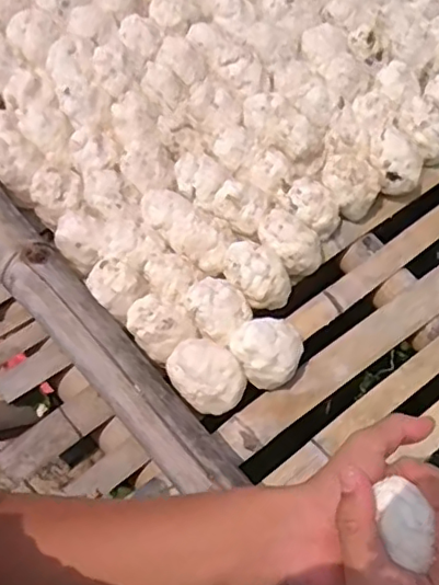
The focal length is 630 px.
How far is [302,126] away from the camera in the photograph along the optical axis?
75.1 centimetres

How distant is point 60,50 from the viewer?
82.7cm

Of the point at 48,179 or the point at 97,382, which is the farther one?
the point at 48,179

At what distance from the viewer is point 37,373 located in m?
0.684

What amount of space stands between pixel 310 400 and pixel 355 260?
20.3cm

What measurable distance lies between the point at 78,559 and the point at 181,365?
28.0 cm

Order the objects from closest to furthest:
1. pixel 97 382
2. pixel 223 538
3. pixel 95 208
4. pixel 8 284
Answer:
pixel 223 538, pixel 97 382, pixel 8 284, pixel 95 208

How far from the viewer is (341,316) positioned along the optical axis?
71.6 centimetres

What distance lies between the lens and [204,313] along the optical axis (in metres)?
0.646

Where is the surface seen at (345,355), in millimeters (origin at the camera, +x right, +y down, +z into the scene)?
(139, 70, 679)

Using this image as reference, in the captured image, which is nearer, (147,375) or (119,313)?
(147,375)

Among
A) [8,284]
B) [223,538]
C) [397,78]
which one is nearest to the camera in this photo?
[223,538]

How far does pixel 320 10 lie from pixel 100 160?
0.383 meters

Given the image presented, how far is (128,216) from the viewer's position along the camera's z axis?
0.724 m

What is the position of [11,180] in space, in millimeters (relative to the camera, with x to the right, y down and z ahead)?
(-234, -124, 746)

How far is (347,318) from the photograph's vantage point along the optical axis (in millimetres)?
718

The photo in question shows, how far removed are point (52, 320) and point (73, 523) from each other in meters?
0.285

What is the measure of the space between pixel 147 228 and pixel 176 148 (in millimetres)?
115

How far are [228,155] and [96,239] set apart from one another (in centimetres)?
18.8

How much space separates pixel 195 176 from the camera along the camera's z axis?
73.9 centimetres

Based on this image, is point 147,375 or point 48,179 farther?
point 48,179

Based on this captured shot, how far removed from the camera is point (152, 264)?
680mm

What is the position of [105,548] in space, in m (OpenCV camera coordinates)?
(-0.068, 0.154, 0.369)
